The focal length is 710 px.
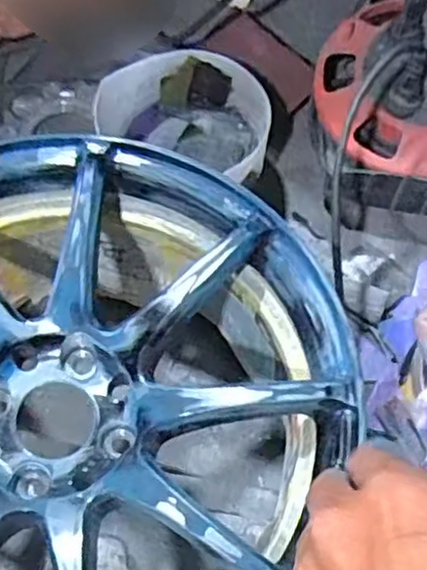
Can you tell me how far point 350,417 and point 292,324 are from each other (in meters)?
0.095

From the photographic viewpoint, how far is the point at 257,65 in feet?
2.623

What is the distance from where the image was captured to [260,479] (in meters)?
0.657

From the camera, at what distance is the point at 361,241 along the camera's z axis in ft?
2.497

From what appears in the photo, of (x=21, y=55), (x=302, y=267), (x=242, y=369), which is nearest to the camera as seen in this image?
(x=302, y=267)

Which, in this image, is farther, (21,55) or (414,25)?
(21,55)

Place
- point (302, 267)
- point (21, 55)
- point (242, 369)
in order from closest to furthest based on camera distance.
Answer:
1. point (302, 267)
2. point (242, 369)
3. point (21, 55)

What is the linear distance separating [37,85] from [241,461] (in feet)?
1.528

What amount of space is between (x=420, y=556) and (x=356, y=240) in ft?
1.913

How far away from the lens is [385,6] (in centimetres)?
77.5

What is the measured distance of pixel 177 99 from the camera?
30.43 inches

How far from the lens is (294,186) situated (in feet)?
2.579

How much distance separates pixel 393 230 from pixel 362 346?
0.132 m

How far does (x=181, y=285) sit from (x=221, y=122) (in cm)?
31.0

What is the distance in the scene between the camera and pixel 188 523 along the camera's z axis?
44.0 centimetres

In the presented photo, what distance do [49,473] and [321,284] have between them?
0.240 metres

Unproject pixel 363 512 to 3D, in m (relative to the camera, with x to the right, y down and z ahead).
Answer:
(0.048, 0.073, 0.218)

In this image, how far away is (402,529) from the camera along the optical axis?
0.207 m

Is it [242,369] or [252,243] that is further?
[242,369]

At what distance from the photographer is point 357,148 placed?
0.715m

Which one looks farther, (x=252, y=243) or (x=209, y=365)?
(x=209, y=365)

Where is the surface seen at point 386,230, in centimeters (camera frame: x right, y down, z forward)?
(18.0, -5.2, 76.9)

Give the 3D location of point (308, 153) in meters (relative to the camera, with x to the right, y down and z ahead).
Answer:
(0.102, -0.134, 0.807)
